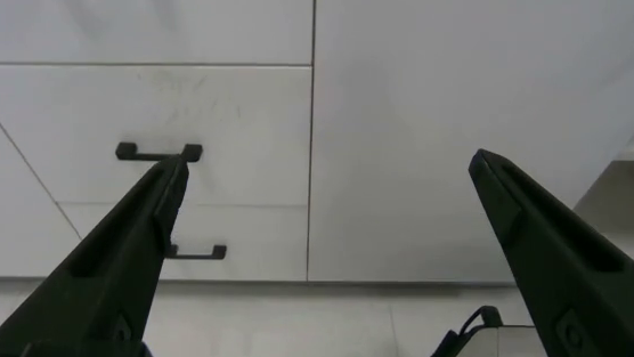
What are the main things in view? White drawers and panels, black handles, pale floor, black gripper fingers
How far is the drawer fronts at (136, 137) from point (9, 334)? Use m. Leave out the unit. 0.421
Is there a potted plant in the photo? No, there is no potted plant in view.
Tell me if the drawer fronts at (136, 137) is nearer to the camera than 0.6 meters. yes
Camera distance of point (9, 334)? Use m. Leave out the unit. 0.064
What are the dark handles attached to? The dark handles are on the fronts of the white drawers.
